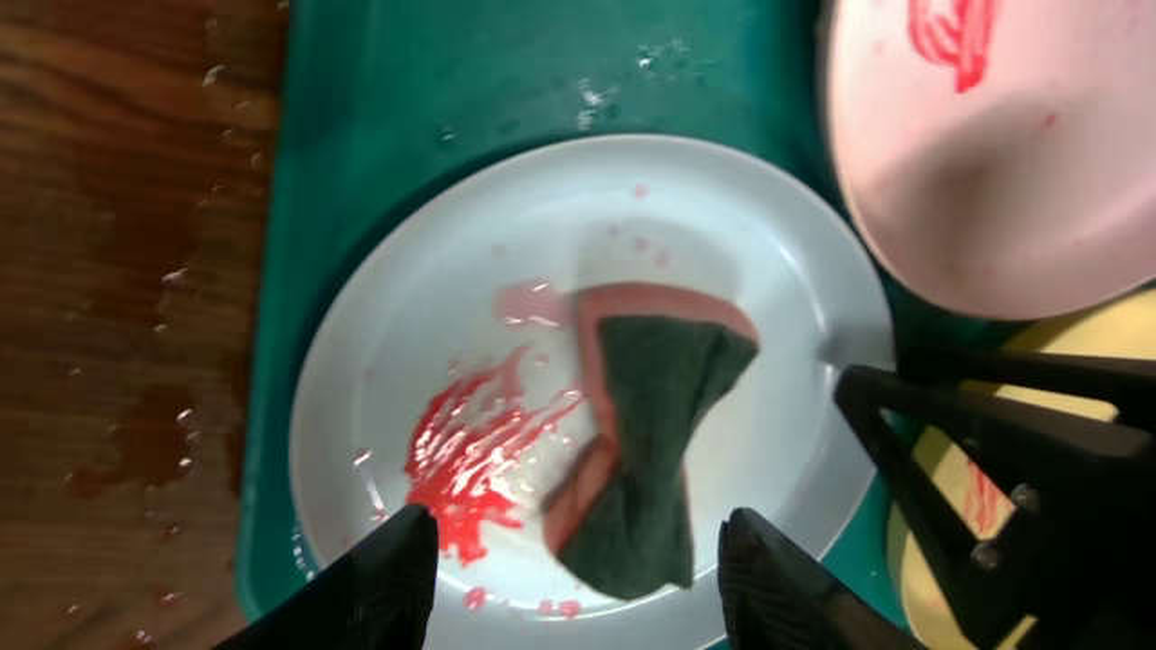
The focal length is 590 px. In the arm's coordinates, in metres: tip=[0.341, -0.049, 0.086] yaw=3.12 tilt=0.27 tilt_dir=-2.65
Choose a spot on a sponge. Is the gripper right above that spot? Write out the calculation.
Sponge: at (669, 342)
Where the gripper would land: (508, 346)
Error right in the image: about 0.040 m
Error up in the image: about 0.008 m
Image right, in the arm's axes = (cos(yaw), sin(yaw)) = (cos(3.12), sin(3.12)) = (-1.000, 0.022)
Image up, in the arm's axes = (-sin(yaw), cos(yaw)) = (-0.022, -1.000)
Move = error right * image right + error up * image up = 0.040 * (-1.000, 0.022) + 0.008 * (-0.022, -1.000) = (-0.040, -0.007) m
Target = tip + move = (0.341, -0.049) + (-0.040, -0.007) = (0.301, -0.056) m
Length of the move = sqrt((-0.040)^2 + (-0.007)^2) = 0.041 m
Lined up (within 0.02 m)? 0.041 >= 0.02, so no
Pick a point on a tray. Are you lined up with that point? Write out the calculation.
Tray: at (436, 87)
Where the gripper would land: (508, 346)
Error right in the image: about -0.017 m
Error up in the image: about 0.073 m
Image right, in the arm's axes = (cos(yaw), sin(yaw)) = (cos(3.12), sin(3.12)) = (-1.000, 0.022)
Image up, in the arm's axes = (-sin(yaw), cos(yaw)) = (-0.022, -1.000)
Move = error right * image right + error up * image up = -0.017 * (-1.000, 0.022) + 0.073 * (-0.022, -1.000) = (0.015, -0.073) m
Target = tip + move = (0.341, -0.049) + (0.015, -0.073) = (0.356, -0.122) m
Length of the move = sqrt(0.015^2 + (-0.073)^2) = 0.075 m
Lined up (within 0.02 m)? 0.075 >= 0.02, so no
